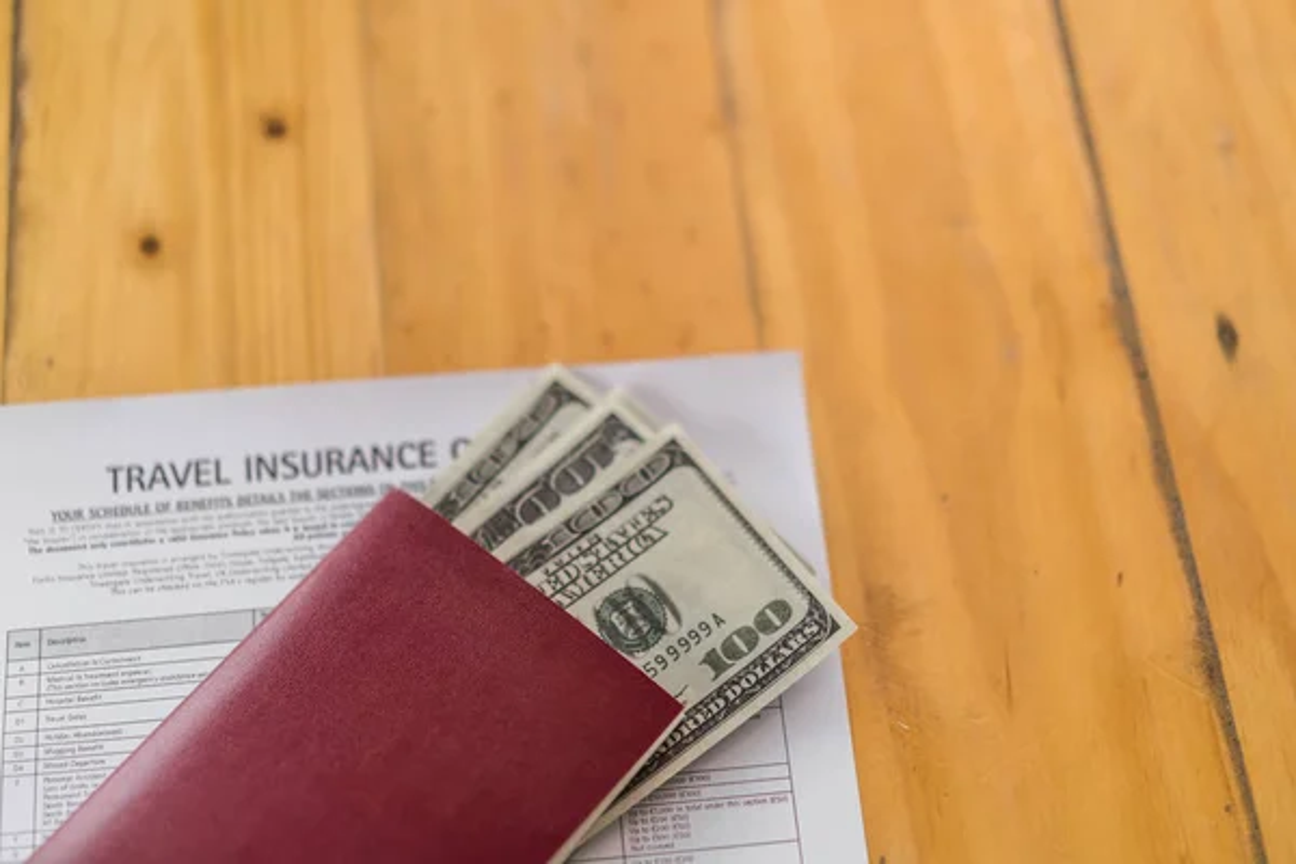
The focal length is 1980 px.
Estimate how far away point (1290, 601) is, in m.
0.485
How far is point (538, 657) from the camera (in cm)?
44.7
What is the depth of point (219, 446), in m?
0.490
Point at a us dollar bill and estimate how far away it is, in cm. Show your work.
Pixel: (681, 595)
Edges: (595, 487), (767, 703)
Size in pixels = √((767 − 595)² + (703 − 487)²) = 276 px
Real size ≈ 6.6 cm
Distance from the camera = focal length × real size ÷ size in pixels = 1980 × 6.6 ÷ 276 = 47.3 cm
